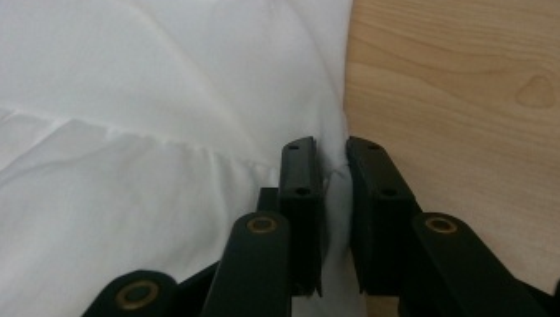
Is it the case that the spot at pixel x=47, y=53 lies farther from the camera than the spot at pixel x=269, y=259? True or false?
True

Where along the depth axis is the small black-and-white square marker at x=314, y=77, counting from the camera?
Small black-and-white square marker not found

